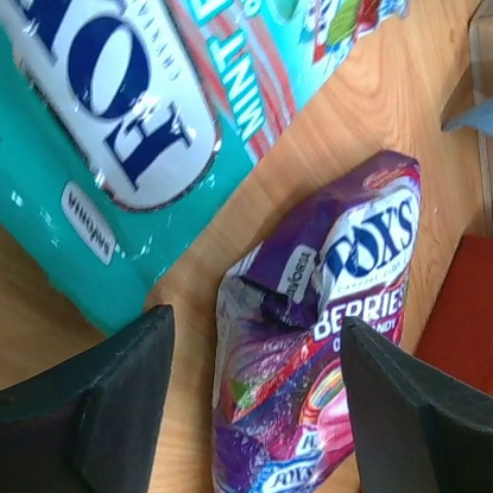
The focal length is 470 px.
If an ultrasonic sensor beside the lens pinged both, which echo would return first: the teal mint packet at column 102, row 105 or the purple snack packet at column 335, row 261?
the teal mint packet
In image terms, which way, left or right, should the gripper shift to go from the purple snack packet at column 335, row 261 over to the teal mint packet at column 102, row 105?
left
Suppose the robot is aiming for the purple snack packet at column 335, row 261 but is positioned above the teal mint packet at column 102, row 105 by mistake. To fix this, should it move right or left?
right
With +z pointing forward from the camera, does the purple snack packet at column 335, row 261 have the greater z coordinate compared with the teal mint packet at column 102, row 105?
yes
